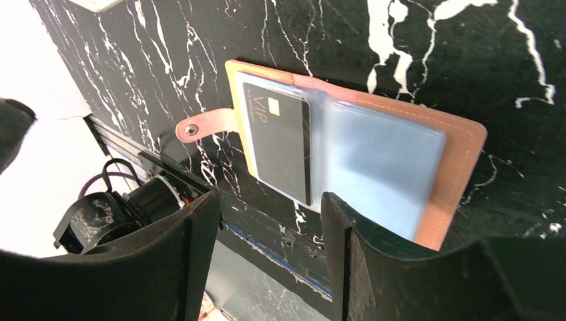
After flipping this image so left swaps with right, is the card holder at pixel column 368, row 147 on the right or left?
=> Left
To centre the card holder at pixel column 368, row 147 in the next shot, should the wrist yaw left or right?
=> Right
